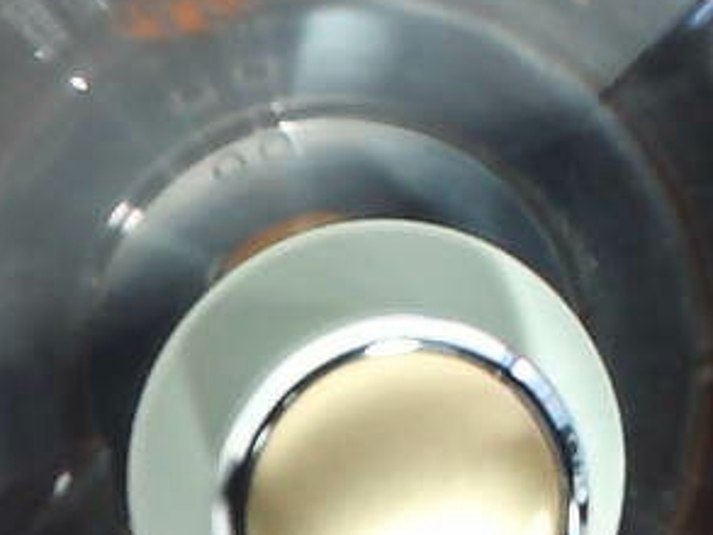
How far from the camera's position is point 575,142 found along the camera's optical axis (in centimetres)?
28.3

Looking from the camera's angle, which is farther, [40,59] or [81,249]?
[81,249]

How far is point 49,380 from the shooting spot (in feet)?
0.924

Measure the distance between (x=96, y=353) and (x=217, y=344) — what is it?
0.141 metres

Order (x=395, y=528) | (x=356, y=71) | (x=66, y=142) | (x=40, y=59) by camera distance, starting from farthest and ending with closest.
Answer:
(x=356, y=71)
(x=66, y=142)
(x=40, y=59)
(x=395, y=528)

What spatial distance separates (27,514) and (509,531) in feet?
0.182

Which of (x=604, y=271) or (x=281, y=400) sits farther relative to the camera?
(x=604, y=271)

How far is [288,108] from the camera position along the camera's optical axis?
0.281m

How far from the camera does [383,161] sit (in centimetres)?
28.8

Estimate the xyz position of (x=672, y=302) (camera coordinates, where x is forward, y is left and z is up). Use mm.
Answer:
(289, -84, -9)

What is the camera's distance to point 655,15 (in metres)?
0.216

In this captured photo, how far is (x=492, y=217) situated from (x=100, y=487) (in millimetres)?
183

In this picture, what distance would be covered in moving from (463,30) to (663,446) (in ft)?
0.401

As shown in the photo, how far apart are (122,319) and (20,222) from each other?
0.040 m

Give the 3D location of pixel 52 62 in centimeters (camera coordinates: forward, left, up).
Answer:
(22.2, 6.0, 4.1)

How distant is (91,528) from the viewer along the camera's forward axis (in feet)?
0.397

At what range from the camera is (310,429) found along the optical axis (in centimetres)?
13.2

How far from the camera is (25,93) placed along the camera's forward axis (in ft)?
0.745

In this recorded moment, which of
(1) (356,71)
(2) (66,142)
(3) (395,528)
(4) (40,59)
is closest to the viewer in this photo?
(3) (395,528)

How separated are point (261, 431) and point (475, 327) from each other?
0.030 meters

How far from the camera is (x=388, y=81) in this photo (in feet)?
0.914

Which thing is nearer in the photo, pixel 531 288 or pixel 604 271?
pixel 531 288

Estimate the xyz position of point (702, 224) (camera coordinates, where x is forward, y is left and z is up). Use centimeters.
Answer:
(27.3, -8.7, 1.1)
